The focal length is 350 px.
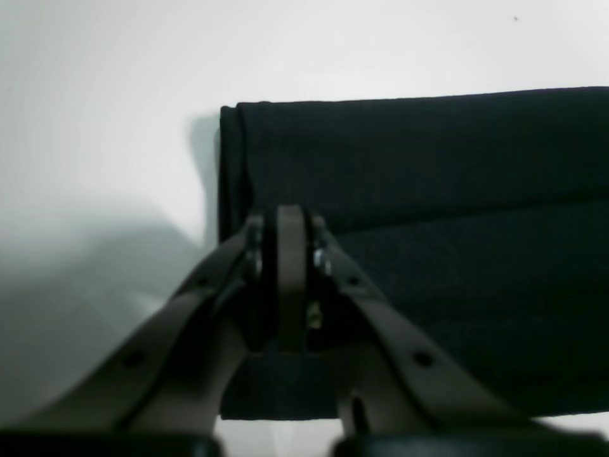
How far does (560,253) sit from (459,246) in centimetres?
5.2

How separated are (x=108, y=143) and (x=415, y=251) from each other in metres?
0.180

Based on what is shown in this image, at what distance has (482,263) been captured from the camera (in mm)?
174

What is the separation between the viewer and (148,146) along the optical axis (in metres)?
0.194

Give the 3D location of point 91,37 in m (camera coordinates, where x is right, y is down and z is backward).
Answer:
(-0.127, -0.114, -0.197)

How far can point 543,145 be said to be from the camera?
19.9 cm

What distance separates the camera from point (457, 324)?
0.171 m

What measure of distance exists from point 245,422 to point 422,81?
20.7cm

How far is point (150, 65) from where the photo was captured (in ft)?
0.648

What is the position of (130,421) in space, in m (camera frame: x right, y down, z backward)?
(-0.025, 0.027, -0.047)

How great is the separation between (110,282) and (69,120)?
0.099m

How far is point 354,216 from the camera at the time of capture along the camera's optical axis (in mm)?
173

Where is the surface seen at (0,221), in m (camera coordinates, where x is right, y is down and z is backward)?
(-0.178, -0.004, -0.187)

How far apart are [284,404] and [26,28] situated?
0.849 ft

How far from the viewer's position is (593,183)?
201 mm

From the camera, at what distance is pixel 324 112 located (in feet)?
0.573

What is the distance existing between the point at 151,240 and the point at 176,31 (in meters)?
0.124

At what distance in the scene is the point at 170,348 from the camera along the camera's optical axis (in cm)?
6.2
